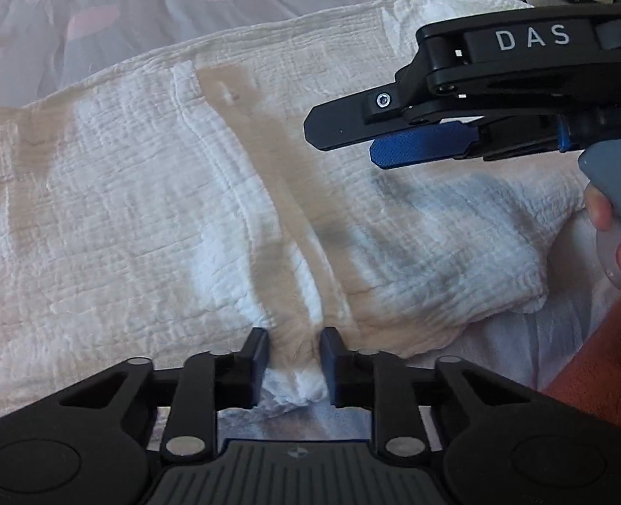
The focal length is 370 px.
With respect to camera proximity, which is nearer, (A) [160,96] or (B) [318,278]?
(B) [318,278]

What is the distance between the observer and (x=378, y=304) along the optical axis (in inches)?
6.76

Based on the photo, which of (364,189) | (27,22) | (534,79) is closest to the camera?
(534,79)

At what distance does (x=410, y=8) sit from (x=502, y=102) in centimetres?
26.0

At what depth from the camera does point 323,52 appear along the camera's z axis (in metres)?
0.268

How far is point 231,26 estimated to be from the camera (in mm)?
294

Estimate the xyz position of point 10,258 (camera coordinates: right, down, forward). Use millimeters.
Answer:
(-169, 4, 161)

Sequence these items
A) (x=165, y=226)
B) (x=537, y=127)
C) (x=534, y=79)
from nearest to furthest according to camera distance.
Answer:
(x=534, y=79)
(x=537, y=127)
(x=165, y=226)

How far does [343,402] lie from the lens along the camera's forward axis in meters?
0.099

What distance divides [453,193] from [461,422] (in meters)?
0.163

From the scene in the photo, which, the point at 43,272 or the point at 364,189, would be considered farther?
the point at 364,189

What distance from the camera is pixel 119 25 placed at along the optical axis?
0.289m

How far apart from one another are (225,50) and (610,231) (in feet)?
0.906

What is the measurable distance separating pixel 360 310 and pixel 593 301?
0.592 ft

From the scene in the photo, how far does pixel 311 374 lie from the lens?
145mm

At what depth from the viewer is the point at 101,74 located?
231mm

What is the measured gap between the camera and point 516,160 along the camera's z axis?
0.222 meters

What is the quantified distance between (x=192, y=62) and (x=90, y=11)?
22.5 centimetres

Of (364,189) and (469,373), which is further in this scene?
(364,189)

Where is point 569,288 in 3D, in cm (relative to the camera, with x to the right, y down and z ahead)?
(17.6, 2.5, 20.9)

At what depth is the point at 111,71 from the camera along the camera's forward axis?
0.232 meters

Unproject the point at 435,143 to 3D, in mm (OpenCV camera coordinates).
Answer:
(64, -55, 177)

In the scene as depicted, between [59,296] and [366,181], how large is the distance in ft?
0.591
